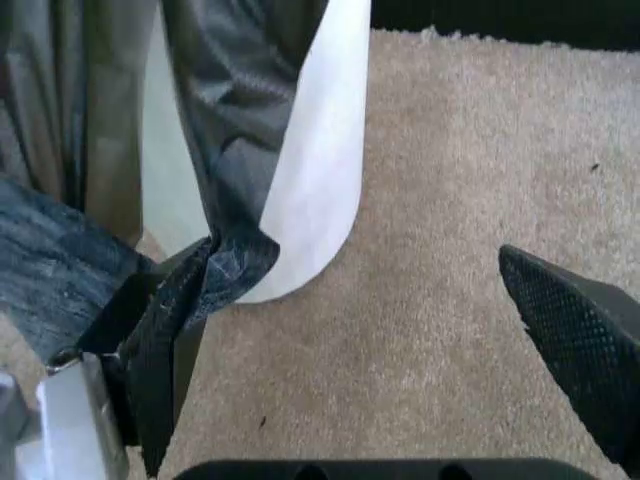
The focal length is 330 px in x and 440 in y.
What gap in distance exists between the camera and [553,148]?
0.342 metres

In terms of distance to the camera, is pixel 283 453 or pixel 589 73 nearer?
pixel 283 453

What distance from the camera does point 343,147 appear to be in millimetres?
243

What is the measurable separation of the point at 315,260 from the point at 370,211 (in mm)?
86

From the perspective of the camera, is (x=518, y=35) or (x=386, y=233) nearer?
(x=386, y=233)

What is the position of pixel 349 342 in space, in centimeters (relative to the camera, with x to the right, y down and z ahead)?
(2.8, 6.4, 27.7)

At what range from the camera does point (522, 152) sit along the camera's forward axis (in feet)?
1.138

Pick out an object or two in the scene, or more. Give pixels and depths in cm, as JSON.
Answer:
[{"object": "bin", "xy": [320, 149], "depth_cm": 22.7}]

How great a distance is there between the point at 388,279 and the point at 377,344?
5.0cm

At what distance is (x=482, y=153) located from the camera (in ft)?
1.162

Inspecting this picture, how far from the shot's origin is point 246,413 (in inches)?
10.20

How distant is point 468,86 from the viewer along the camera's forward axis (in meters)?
0.404

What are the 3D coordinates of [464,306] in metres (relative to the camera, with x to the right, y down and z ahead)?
(0.128, 0.042, 0.280)

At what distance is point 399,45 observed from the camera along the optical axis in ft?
1.505

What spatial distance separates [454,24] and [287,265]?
35.8 cm

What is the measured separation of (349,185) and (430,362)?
12.7 cm

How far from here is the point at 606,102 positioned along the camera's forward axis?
0.357 m

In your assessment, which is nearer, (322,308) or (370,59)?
(322,308)
